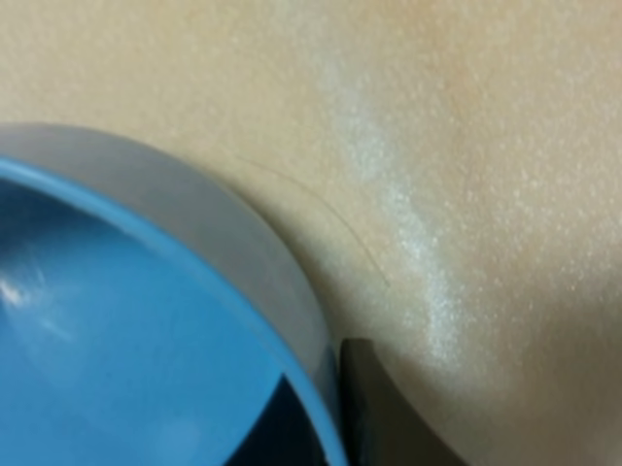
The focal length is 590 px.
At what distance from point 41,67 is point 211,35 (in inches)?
1.43

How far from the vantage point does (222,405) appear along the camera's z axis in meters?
0.141

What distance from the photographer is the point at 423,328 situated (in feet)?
0.439

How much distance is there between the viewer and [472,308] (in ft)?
0.434

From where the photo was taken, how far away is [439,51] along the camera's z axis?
0.391ft

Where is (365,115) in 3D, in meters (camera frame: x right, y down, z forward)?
(0.011, -0.025, 0.123)

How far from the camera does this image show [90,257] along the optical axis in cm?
13.5

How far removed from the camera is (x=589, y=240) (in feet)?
0.418

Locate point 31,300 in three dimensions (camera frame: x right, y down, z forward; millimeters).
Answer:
(-65, 15, 139)

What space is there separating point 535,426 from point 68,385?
4.35 inches

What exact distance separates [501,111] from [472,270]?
0.034m

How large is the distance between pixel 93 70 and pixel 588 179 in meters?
0.105

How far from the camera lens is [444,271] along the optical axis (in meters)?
0.130

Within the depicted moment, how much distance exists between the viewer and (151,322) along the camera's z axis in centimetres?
13.7

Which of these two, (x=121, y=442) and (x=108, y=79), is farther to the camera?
(x=121, y=442)

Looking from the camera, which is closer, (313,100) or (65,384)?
(313,100)

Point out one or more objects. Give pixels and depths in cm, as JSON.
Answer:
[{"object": "bowl", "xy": [147, 320], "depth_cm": 13.7}]
